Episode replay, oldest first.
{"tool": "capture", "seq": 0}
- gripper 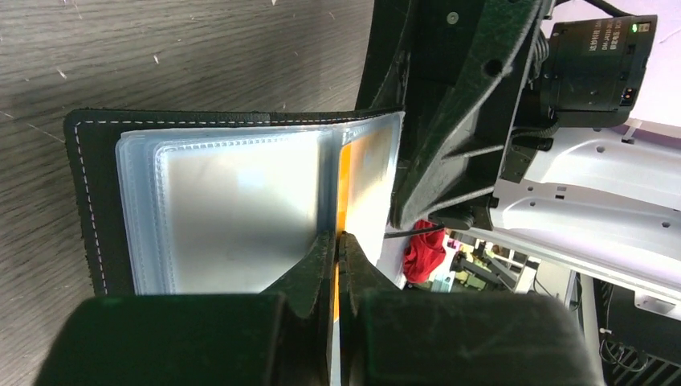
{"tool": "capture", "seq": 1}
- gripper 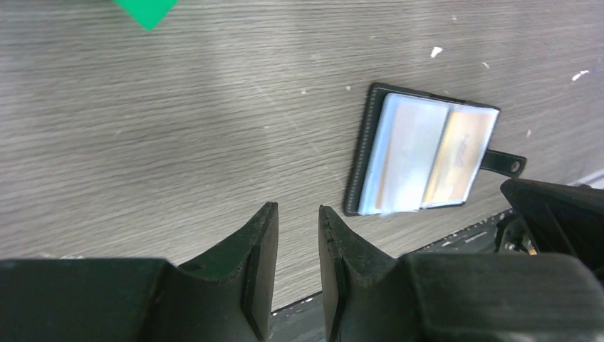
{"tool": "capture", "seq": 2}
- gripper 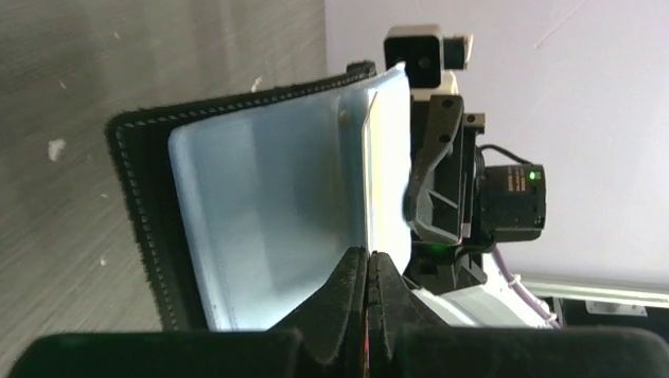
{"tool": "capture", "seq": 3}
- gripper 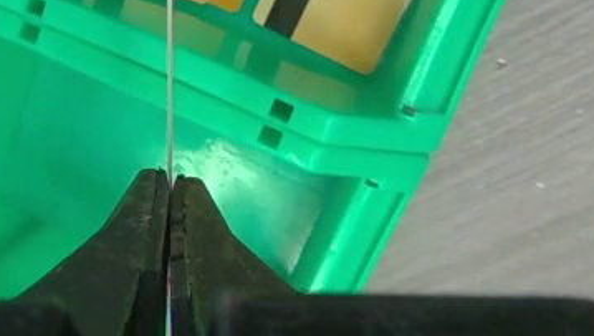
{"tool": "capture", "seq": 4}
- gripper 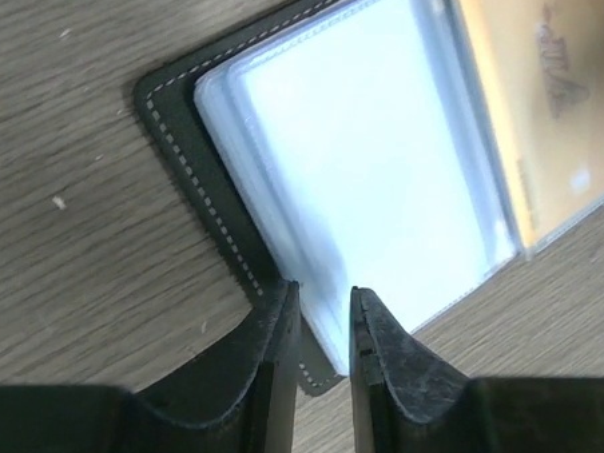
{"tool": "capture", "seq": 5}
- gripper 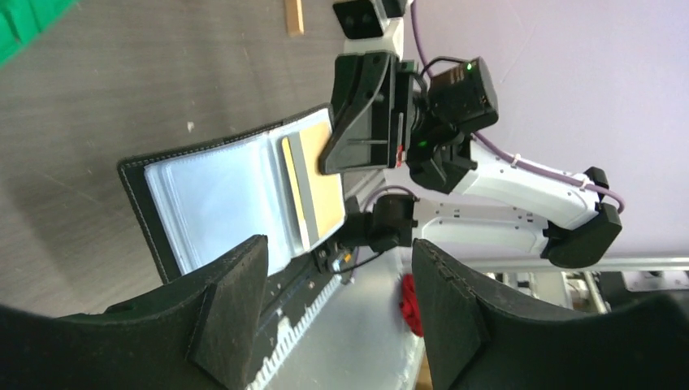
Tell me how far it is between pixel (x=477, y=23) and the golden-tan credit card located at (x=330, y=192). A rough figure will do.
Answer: 0.61 m
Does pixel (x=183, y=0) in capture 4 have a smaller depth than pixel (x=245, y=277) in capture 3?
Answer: Nope
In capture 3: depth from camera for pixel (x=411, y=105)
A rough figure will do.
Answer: 0.26 m
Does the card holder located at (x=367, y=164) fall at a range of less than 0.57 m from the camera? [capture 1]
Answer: Yep
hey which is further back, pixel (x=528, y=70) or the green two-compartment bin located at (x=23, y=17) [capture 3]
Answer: Pixel (x=528, y=70)
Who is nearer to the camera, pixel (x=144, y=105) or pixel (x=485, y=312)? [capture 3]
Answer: Pixel (x=485, y=312)
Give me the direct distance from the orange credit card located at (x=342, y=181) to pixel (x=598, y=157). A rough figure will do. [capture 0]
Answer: 0.24 m
